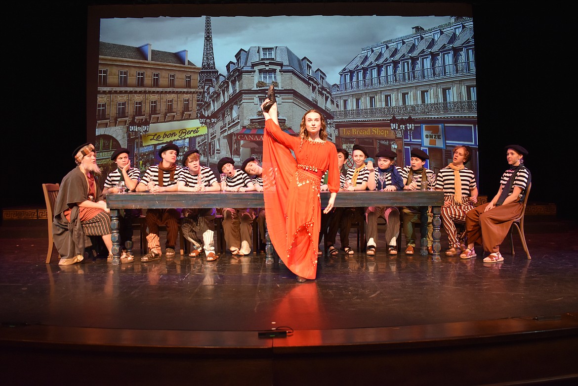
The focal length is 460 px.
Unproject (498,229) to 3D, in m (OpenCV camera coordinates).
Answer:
(2.17, 0.38, 4.80)

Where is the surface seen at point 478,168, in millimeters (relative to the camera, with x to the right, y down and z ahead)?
(3337, -430, 8125)

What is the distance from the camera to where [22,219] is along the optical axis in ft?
23.2

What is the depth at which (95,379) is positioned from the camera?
8.42 ft

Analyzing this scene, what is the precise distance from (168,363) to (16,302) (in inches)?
66.7

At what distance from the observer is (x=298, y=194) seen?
4047 millimetres

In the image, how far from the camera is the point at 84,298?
140 inches

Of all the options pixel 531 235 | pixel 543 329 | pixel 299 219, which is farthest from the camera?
pixel 531 235

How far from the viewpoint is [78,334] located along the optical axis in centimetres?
267

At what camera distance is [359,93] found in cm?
846

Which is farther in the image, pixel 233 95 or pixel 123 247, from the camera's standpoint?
pixel 233 95

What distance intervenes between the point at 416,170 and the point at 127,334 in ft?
12.3

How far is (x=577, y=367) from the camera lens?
276 cm

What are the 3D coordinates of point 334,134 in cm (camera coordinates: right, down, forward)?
(84, -109, 862)

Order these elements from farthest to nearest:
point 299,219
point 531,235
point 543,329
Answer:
point 531,235, point 299,219, point 543,329

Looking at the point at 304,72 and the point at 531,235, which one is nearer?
the point at 531,235

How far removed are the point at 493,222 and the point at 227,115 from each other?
16.7 ft

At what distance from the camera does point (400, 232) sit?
534cm

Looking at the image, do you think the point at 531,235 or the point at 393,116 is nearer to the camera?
the point at 531,235

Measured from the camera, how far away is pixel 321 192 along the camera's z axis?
4.57 metres

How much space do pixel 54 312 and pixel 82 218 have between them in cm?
182

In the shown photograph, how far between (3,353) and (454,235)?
435 centimetres

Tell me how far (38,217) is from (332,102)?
17.2 ft
